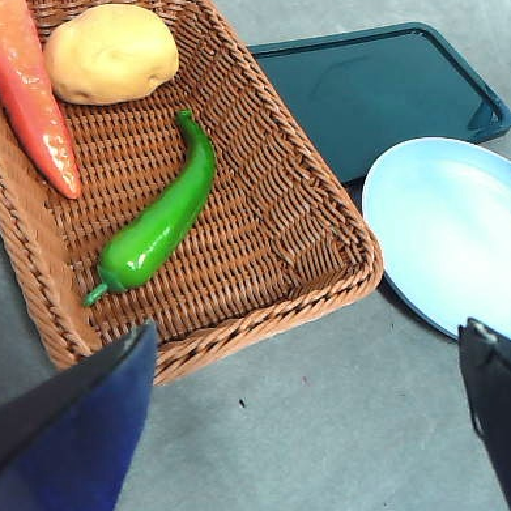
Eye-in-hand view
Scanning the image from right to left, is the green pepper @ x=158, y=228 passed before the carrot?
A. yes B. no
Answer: A
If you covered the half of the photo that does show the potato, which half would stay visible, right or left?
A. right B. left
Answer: A
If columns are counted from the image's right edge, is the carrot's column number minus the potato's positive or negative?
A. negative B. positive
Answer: B
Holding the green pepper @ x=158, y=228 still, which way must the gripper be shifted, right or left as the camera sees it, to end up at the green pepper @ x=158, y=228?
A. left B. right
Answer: A
